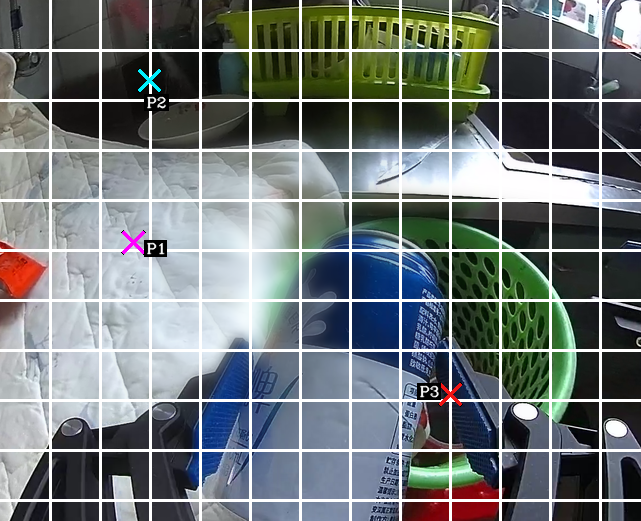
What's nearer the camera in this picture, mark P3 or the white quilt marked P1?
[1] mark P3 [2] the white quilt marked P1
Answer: 1
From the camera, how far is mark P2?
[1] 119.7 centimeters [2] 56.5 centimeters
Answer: 2
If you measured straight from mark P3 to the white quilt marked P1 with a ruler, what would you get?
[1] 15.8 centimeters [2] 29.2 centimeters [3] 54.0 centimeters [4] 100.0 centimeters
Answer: 2
